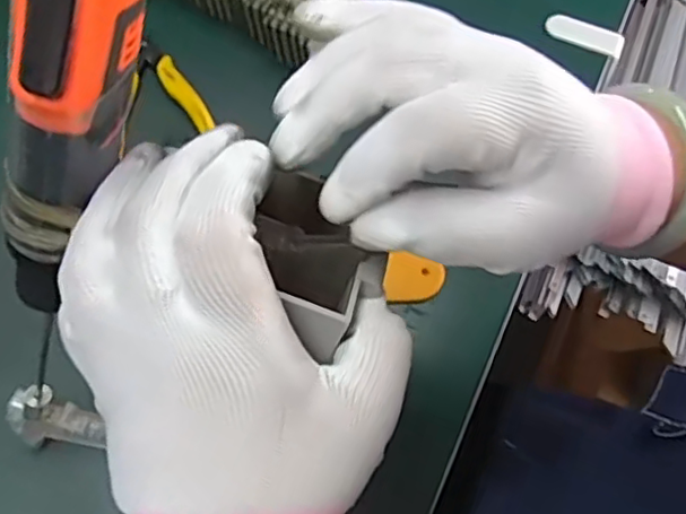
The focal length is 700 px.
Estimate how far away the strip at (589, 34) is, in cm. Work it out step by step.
Endpoints: (545, 22), (622, 48)
True size ≈ 6.5 cm
Size in the image = √((622 − 545)² + (48 − 22)²) = 81 px
Depth = focal length × true size ÷ size in the image = 700 × 6.5 ÷ 81 = 56.2 cm
